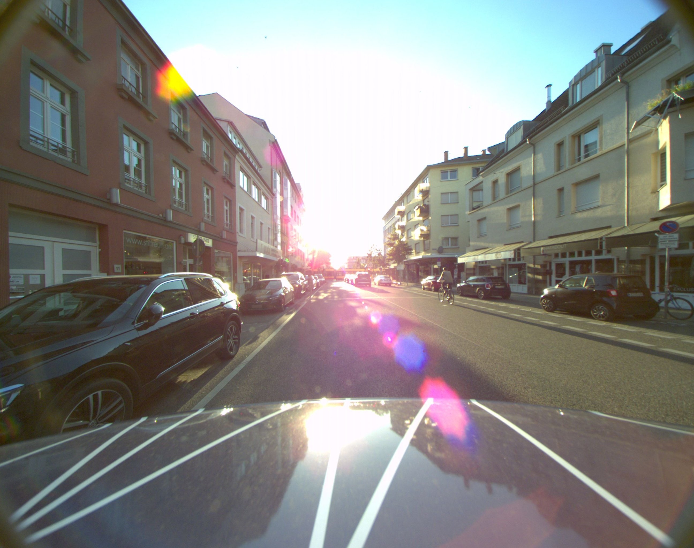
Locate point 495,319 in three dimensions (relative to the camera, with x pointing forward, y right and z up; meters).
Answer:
(8.79, 5.30, -1.53)

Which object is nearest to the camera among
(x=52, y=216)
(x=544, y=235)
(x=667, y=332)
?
(x=52, y=216)

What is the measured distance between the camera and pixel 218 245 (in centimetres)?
1374

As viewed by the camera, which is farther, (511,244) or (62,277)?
(511,244)

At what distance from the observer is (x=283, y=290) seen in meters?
11.3

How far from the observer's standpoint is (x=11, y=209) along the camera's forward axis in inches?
197

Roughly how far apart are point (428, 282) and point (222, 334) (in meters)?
20.6

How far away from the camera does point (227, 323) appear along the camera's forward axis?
15.2 feet

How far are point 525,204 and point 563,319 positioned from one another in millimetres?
11348

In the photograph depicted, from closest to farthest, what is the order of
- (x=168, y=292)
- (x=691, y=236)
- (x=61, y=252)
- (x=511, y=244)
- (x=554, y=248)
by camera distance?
1. (x=168, y=292)
2. (x=61, y=252)
3. (x=691, y=236)
4. (x=554, y=248)
5. (x=511, y=244)

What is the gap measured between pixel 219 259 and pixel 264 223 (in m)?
7.89

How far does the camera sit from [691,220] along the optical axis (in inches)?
355

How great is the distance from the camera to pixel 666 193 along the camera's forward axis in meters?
9.24

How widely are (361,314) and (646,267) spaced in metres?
12.6

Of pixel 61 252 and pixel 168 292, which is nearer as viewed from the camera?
pixel 168 292

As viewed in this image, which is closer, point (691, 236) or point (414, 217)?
point (691, 236)

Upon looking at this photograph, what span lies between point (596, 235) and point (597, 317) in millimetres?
7205

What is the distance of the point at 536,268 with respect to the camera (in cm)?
1601

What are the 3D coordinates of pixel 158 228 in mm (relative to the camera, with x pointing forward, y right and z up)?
(9163, -7138, 1828)

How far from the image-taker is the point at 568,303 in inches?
353

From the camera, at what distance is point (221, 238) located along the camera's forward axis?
13888mm

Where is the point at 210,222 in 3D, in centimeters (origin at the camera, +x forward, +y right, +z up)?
(1331, -750, 295)

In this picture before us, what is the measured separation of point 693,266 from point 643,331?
559 centimetres
